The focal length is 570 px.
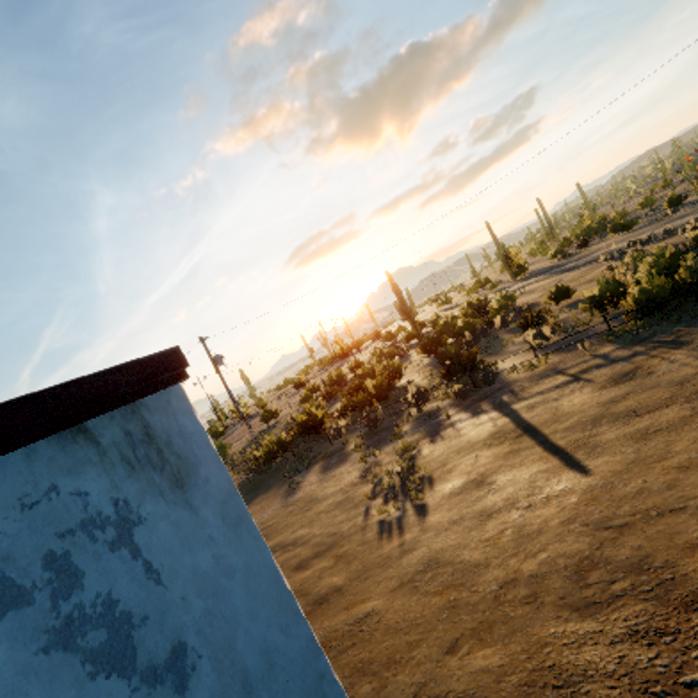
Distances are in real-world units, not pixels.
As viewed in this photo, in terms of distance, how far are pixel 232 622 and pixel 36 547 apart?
148cm

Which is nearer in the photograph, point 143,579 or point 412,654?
point 143,579

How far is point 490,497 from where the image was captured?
12.9 m

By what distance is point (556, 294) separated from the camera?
126 ft

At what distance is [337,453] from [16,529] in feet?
79.1

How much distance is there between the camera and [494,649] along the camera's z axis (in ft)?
24.5

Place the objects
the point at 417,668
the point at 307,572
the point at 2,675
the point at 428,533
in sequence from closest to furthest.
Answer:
1. the point at 2,675
2. the point at 417,668
3. the point at 428,533
4. the point at 307,572

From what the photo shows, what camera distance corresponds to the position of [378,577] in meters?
11.3

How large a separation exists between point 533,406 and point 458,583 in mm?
10153

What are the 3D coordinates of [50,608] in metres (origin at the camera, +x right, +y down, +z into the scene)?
(-1.56, 1.36, 2.64)

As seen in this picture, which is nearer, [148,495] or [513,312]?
[148,495]

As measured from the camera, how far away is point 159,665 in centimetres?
301

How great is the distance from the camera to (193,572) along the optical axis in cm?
352

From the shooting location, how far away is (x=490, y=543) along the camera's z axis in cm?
1059

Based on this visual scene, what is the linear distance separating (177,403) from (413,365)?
42038mm

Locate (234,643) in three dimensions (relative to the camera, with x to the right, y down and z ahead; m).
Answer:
(-0.76, 1.99, 3.54)

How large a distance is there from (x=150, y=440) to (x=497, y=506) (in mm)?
9984

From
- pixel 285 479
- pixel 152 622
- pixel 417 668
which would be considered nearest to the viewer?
pixel 152 622

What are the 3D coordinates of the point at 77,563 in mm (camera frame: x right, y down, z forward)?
(-1514, 1201, 2875)

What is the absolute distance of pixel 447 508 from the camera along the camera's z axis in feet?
44.0

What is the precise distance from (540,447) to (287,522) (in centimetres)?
855

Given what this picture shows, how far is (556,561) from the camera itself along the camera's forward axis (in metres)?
8.93

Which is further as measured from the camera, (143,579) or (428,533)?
(428,533)
